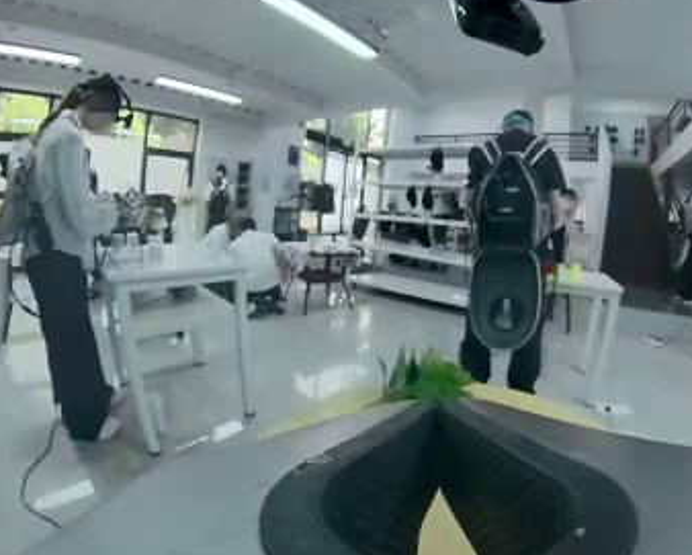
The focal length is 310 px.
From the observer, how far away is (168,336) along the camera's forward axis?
2381 millimetres

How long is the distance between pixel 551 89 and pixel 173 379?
4.189m

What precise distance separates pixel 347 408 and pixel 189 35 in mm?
4080

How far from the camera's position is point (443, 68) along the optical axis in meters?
3.021

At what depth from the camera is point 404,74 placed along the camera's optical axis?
3.157 m

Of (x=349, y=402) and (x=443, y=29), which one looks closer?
(x=349, y=402)

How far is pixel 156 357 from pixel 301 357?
99.7 cm

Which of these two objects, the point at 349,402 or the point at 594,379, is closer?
the point at 349,402

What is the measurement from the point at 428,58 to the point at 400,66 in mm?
364

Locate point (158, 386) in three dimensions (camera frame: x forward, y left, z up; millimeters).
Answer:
(1748, 1107, -630)

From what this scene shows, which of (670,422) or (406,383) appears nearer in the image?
(406,383)

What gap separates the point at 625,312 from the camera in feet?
7.461

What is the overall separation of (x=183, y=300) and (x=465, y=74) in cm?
365.9

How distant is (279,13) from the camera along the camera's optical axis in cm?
238.2

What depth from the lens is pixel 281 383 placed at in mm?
1896

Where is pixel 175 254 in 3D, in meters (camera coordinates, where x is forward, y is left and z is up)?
(1.457, 0.814, 0.094)

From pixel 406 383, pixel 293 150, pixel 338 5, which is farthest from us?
pixel 293 150

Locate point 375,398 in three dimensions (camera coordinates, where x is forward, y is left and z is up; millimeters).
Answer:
(532, -46, -212)

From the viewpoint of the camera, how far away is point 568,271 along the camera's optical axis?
1.564 metres

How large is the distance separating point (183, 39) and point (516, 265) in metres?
4.107

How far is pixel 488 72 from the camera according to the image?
2858 millimetres

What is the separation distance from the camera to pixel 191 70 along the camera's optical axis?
3368mm

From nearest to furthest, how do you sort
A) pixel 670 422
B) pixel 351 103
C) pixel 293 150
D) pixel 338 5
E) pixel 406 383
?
pixel 406 383 < pixel 670 422 < pixel 338 5 < pixel 351 103 < pixel 293 150
